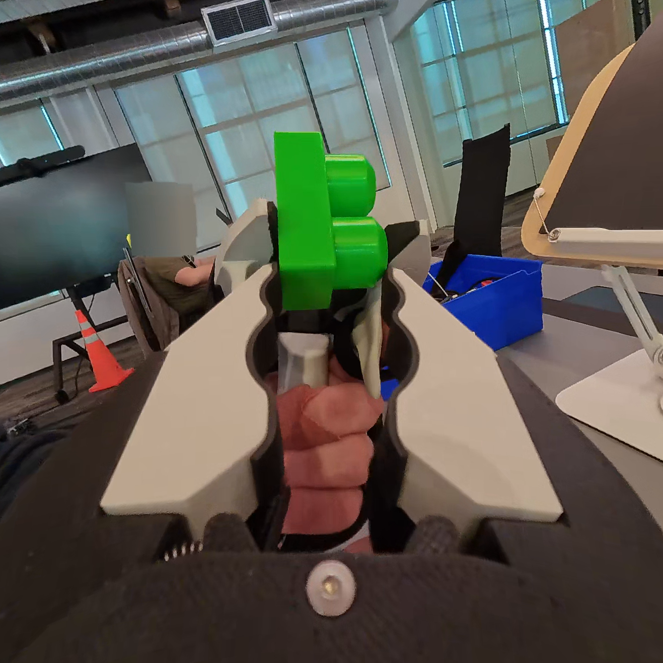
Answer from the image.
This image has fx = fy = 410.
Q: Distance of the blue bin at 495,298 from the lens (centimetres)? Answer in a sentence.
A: The depth of the blue bin at 495,298 is 54.3 centimetres.
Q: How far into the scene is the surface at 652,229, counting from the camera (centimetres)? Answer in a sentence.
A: The surface at 652,229 lies at roughly 30.5 centimetres from the camera.
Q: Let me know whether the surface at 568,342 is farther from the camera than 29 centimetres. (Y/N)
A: Y
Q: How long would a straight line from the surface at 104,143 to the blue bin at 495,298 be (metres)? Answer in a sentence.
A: The distance of the surface at 104,143 from the blue bin at 495,298 is about 5.028 metres.
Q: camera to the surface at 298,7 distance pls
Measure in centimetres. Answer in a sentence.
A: The camera sees the surface at 298,7 at a depth of 403.9 centimetres.
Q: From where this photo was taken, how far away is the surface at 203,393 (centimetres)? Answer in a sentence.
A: The surface at 203,393 has a depth from the camera of 8.3 centimetres.
